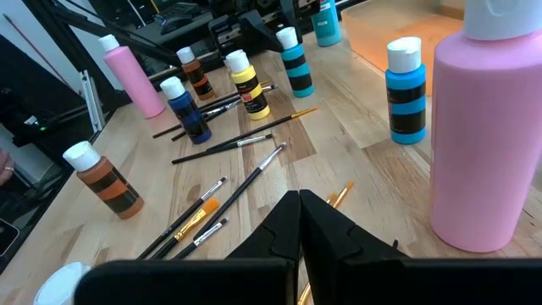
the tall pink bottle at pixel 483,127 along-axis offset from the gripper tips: 29 millimeters
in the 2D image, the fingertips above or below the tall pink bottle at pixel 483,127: below
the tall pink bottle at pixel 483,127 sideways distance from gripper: 87 millimeters to the right
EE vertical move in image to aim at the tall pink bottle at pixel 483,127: up
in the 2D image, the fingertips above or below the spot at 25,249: above
